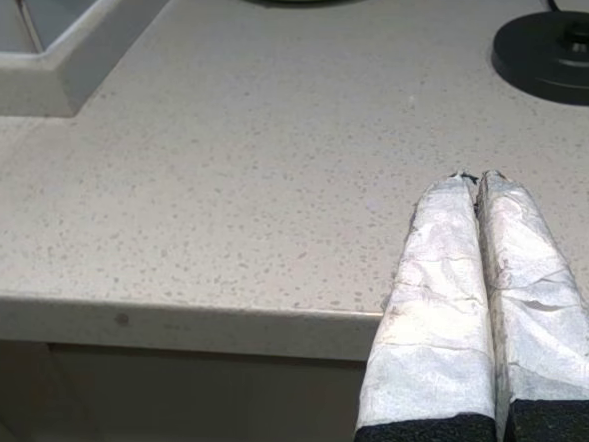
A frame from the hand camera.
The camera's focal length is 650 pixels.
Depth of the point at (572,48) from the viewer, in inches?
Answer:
19.8 in
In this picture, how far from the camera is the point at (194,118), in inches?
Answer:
20.0 in
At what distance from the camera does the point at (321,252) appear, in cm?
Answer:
38.5 cm
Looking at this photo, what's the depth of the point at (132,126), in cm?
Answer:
50.4 cm
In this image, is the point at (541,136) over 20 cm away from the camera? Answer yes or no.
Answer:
Yes
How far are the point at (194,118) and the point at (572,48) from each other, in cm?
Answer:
30.3 cm
